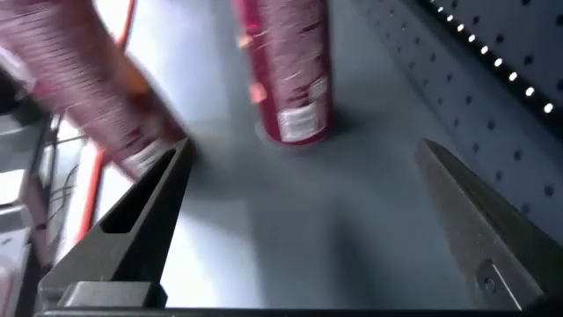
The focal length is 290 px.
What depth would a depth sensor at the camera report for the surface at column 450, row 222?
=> 9.7 cm
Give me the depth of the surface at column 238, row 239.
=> 20.9 cm
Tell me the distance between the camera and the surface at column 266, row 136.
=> 25.4 cm
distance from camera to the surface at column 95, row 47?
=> 16.0 cm
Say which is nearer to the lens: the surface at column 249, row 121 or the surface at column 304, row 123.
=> the surface at column 304, row 123
